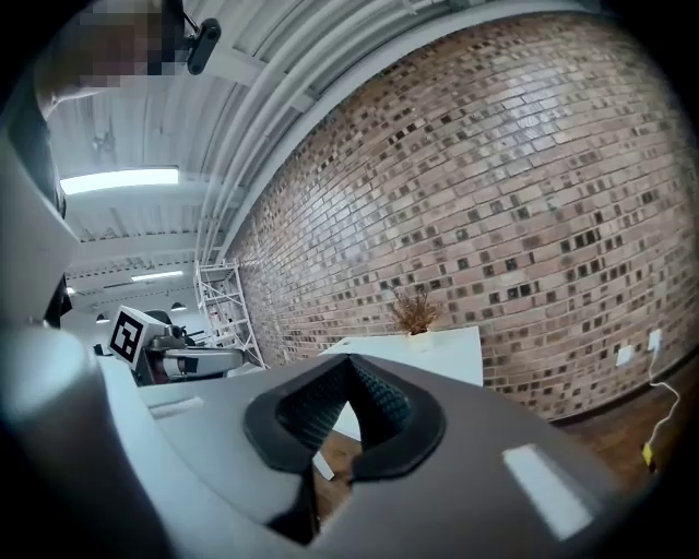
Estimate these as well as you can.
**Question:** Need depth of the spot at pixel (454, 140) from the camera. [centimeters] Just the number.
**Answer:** 54.6

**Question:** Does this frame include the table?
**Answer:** yes

